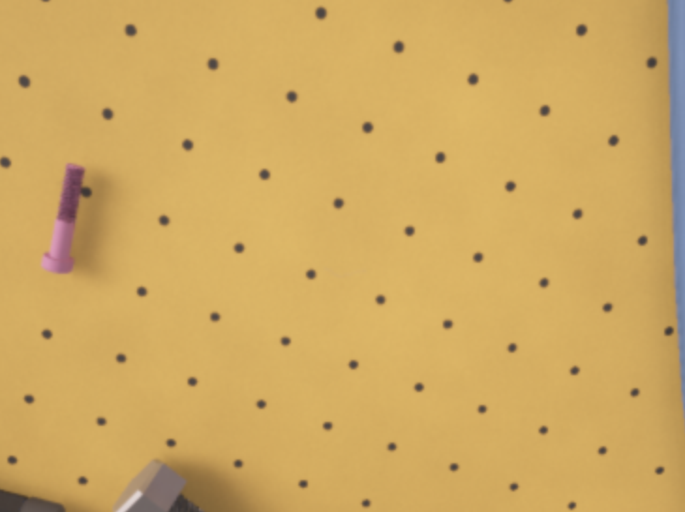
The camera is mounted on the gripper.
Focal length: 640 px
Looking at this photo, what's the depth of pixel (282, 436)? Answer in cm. About 15.3 cm.
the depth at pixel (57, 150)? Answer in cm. I'd say 13.7 cm.
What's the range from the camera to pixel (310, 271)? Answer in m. It's 0.146 m away.
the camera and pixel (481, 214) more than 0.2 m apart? nope
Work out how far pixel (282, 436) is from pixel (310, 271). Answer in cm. I get 4.2 cm.
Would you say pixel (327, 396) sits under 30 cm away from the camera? yep
